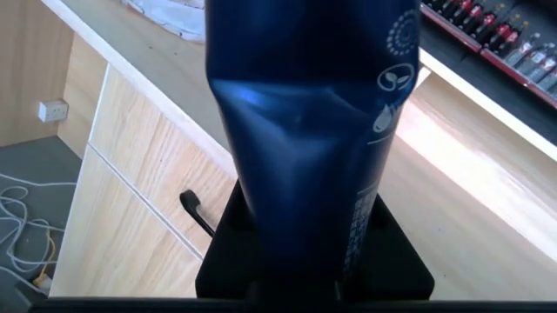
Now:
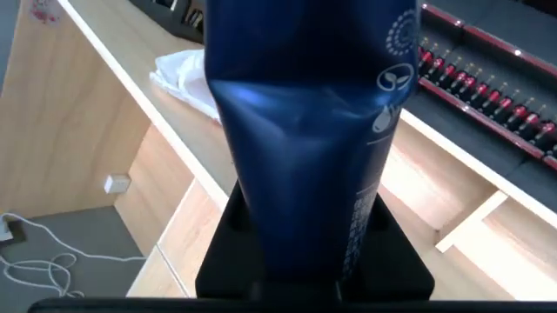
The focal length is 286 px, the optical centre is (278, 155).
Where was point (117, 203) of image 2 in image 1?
[59, 132]
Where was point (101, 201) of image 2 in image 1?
[40, 132]
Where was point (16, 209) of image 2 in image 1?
out of view
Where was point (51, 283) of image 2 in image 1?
[7, 214]
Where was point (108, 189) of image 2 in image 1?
[44, 117]
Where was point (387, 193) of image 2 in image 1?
hidden
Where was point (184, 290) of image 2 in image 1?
[125, 179]
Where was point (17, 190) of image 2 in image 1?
out of view
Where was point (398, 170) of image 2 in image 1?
hidden
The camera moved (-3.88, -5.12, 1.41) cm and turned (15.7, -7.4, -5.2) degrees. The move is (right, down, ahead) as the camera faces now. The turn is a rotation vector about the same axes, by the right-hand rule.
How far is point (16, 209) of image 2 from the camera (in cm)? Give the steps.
Same point in image 1: out of view, so can't triangulate
Depth by eye: about 107.4 cm
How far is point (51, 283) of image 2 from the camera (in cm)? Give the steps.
Same point in image 1: (7, 214)
Lens distortion: small
With the camera's turn undone = (7, 214) rotated by (-15.7, 7.4, 5.2) degrees = (44, 267)
Disparity in y = 267 - 283 = -16 px
Pixels from centre = 267 - 155 = 112 px
Depth = (focal length * move down - pixels from centre * move ahead) / disparity = (286 * (-5.12) - 112 * 1.41) / (-16) = (-1464.32 - 157.92) / (-16) = -1622.24 / (-16) = 101.4 cm
